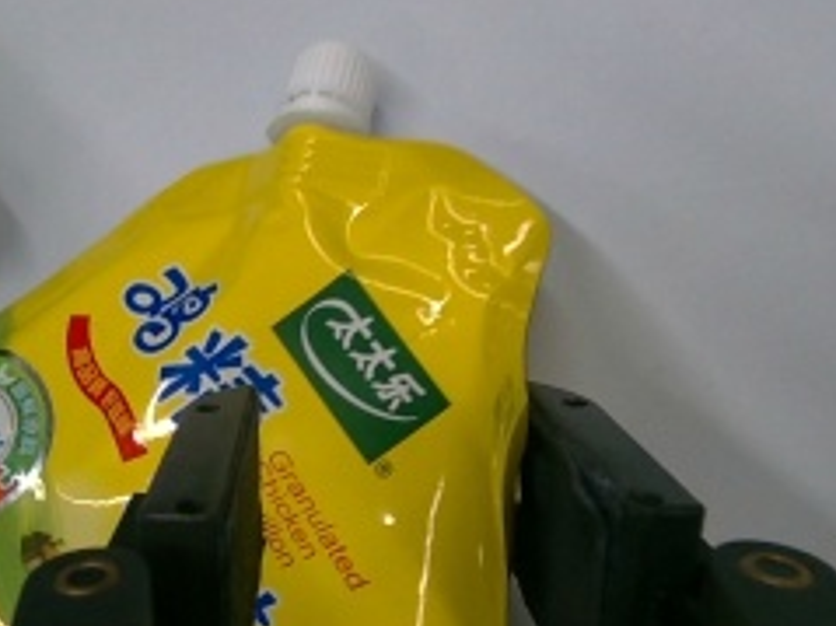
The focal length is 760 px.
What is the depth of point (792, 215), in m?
0.137
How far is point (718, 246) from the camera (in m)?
0.140
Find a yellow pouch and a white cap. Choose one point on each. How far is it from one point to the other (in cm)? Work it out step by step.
Yellow pouch: at (320, 278), depth ~ 15.1 cm
White cap: at (330, 85), depth ~ 16.0 cm
Difference across the image ~ 4.2 cm
Depth difference = 16.0 - 15.1 = 0.9 cm
Total distance = sqrt(difference across the image**2 + depth difference**2) = sqrt(4.2**2 + 0.9**2) = 4.3 cm
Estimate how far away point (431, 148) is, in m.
0.156
